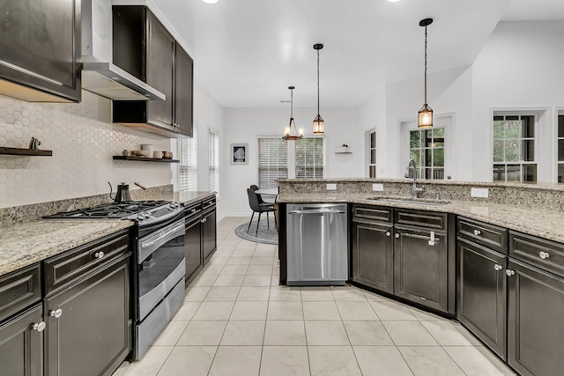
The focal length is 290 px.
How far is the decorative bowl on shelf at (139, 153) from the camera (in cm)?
288.0
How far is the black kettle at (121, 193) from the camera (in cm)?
249.9
